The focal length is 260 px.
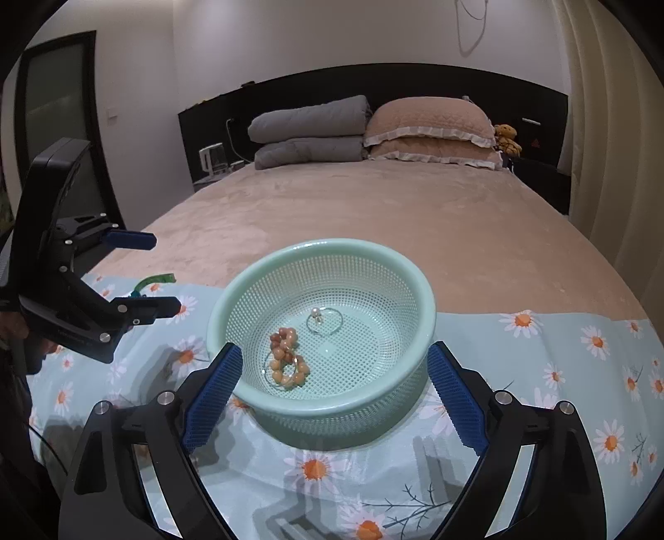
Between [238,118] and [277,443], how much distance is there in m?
2.018

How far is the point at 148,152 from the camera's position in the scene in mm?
1455

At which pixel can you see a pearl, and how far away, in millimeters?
[324, 320], 304 millimeters

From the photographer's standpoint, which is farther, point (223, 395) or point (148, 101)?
point (148, 101)

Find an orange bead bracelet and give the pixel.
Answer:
(286,357)

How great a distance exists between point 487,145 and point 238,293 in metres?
1.204

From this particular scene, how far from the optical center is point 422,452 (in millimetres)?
162

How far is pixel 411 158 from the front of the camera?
3.587 ft

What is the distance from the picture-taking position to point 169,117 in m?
1.546

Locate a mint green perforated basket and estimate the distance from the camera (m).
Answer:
[332,411], 0.143 m

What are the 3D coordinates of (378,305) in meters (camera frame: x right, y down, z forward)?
(0.055, 0.035, 0.297)

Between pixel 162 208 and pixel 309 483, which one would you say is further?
pixel 162 208

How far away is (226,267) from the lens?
42.0 cm

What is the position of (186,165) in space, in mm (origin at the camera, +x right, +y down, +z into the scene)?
(-1316, -1002, 1886)

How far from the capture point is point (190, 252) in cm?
50.7

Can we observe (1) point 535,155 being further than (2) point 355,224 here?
Yes

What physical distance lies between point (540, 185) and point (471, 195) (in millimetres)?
891

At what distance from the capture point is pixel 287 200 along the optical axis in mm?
702

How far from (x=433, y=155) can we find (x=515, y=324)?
1070mm

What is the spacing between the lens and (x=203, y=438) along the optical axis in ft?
0.224
